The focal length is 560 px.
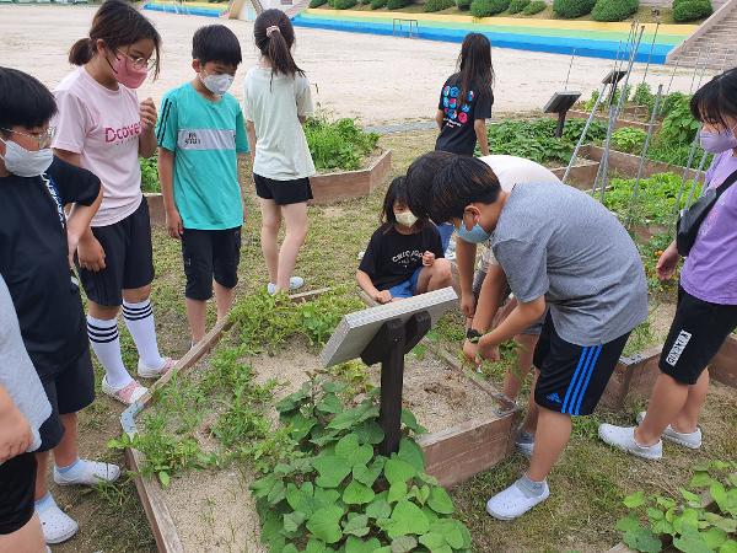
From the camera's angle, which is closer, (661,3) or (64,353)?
(64,353)

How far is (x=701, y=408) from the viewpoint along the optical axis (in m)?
3.23

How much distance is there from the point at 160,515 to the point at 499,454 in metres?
1.53

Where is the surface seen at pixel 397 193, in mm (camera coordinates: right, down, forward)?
(157, -452, 3064)

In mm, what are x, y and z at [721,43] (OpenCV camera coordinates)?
(12409, -8179, 19766)

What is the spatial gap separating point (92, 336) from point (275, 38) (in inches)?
78.0

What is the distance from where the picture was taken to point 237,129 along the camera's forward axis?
10.9 ft

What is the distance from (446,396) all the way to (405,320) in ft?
3.60

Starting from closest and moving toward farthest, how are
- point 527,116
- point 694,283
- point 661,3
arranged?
point 694,283 → point 527,116 → point 661,3

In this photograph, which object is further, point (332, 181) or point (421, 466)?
point (332, 181)

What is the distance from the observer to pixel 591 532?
2426 millimetres

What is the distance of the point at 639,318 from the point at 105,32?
8.37 ft

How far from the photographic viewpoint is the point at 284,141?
366 cm

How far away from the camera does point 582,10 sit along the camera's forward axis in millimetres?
29719

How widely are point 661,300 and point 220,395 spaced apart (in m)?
3.16

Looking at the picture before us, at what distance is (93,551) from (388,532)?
4.23 feet

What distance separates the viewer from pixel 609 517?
98.2 inches

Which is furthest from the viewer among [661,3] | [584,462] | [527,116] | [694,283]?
[661,3]

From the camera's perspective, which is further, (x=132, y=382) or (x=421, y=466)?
(x=132, y=382)

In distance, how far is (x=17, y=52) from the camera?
18844mm

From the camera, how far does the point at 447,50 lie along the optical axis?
24.0m

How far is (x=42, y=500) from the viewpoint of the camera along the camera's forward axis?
2307 millimetres

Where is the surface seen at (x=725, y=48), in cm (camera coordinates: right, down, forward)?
(1205, -770, 1900)
